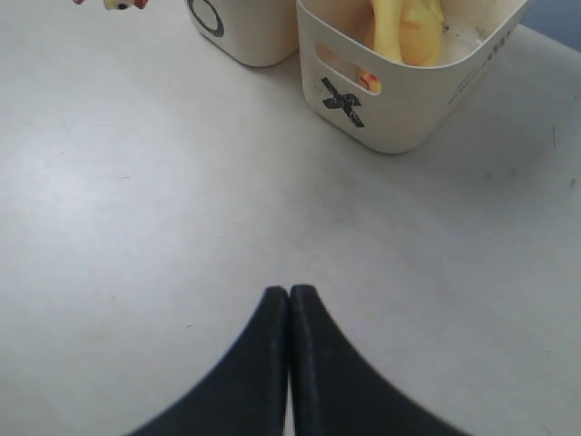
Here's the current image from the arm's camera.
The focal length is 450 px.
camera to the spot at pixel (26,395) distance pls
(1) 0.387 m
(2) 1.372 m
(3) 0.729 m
(1)
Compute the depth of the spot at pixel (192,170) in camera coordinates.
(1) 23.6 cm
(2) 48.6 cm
(2)
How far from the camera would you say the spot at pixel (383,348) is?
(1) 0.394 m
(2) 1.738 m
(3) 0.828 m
(1)
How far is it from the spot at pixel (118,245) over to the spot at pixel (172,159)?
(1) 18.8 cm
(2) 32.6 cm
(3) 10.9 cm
(3)
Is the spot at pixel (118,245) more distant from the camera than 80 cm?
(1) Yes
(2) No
(2)
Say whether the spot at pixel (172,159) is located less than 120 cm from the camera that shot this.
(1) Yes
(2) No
(1)
